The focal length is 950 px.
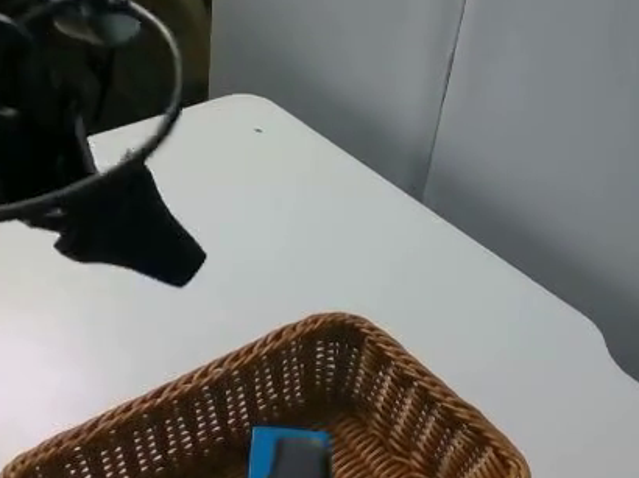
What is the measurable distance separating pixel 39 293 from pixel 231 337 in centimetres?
16.6

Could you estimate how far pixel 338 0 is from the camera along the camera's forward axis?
1046 mm

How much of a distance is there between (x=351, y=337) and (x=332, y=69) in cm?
47.6

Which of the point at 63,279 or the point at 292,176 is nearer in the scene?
the point at 63,279

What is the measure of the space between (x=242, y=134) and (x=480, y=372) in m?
0.401

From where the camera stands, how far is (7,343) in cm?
73.1

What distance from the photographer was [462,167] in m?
0.983

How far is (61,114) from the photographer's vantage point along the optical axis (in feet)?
1.384

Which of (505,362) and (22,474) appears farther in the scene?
(505,362)

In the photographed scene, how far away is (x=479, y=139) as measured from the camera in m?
0.951

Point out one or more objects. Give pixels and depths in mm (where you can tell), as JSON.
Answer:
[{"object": "blue cube", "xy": [267, 447]}, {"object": "basket", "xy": [413, 394], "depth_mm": 673}]

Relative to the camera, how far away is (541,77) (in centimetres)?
86.6

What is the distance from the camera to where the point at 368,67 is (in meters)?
1.048

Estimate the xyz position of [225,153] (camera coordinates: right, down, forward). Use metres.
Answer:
(-0.099, -0.091, 0.998)

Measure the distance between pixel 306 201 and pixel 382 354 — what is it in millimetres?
286

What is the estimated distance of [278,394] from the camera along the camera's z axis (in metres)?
0.691

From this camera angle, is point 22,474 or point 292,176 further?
point 292,176

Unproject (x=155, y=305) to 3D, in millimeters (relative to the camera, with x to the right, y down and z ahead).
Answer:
(-138, 56, 789)
